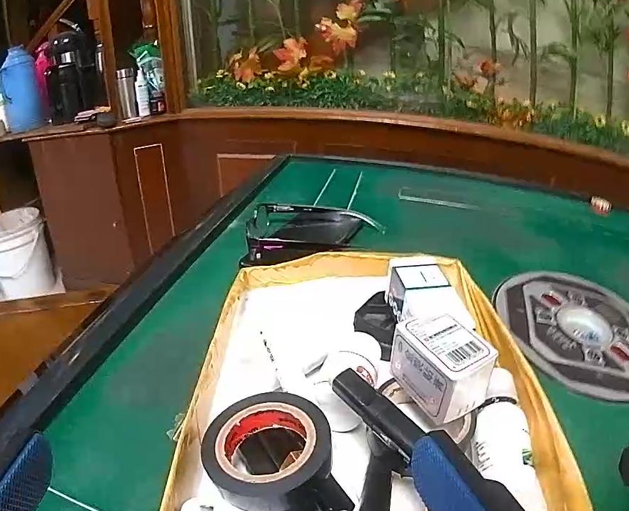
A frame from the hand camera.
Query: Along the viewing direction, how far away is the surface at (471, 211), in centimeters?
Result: around 57.8 cm
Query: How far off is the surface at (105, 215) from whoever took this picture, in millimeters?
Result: around 1470 mm
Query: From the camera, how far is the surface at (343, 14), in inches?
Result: around 48.2 in
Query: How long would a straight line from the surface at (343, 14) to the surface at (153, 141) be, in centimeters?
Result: around 76.9 cm
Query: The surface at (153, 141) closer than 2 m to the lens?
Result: yes
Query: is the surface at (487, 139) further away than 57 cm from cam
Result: yes
